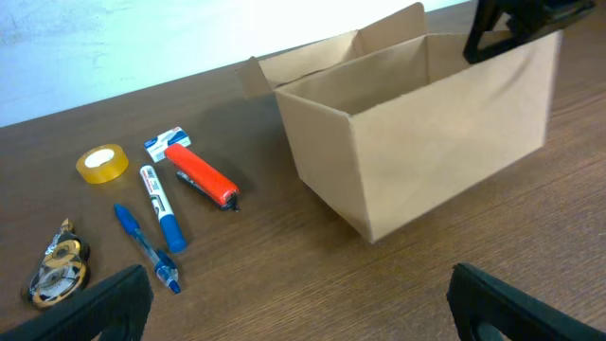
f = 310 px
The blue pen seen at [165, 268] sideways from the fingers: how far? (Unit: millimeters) 118 mm left
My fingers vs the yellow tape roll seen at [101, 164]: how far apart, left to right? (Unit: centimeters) 24.3 cm left
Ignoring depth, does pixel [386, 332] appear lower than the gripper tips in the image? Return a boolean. true
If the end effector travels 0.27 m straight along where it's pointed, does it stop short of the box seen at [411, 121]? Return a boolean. false
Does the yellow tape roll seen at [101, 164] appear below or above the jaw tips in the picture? above
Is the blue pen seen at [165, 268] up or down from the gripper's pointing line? down
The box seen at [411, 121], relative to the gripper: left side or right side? right
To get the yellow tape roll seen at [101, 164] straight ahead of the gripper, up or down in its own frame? down
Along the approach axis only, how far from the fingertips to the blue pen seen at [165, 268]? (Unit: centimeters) about 12.8 cm
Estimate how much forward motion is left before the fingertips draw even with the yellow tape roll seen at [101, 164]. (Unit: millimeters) about 262 mm
